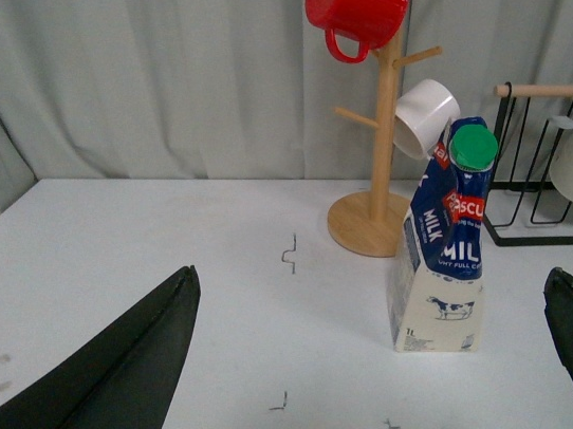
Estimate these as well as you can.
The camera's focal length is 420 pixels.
How far from the tips of my gripper is the milk carton at (443, 260)?
a) 12.5 inches b) 5.7 inches c) 8.5 inches
Answer: c) 8.5 inches
What's the approach distance from the fingertips to the wooden mug tree at (381, 133)?
a) 13.6 inches b) 25.7 inches
Answer: a) 13.6 inches
Tell me whether the wooden mug tree at (381, 133) is left or right of the end effector.
a) right b) left
Answer: a) right
